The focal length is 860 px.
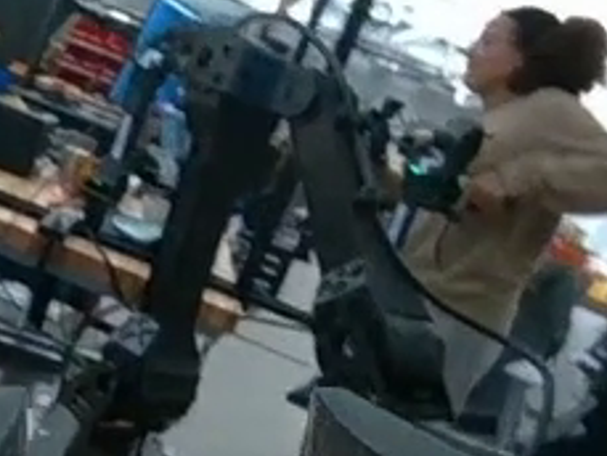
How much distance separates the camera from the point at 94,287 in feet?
5.867

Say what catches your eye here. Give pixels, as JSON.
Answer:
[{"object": "person", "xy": [520, 165]}]

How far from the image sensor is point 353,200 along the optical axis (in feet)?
1.957

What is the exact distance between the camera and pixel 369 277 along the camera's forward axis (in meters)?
0.562

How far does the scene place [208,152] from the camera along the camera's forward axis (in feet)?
2.191

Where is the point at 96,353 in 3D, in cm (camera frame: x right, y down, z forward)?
(-17.1, 10.5, 69.6)

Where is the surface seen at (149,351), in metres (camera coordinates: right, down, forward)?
(-0.122, 0.098, 0.675)

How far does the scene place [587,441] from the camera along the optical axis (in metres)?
0.742

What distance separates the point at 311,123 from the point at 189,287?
16.5 cm

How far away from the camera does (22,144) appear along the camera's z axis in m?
2.210

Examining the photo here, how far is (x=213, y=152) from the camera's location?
2.190 ft

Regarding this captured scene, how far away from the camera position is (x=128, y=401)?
68.4 cm
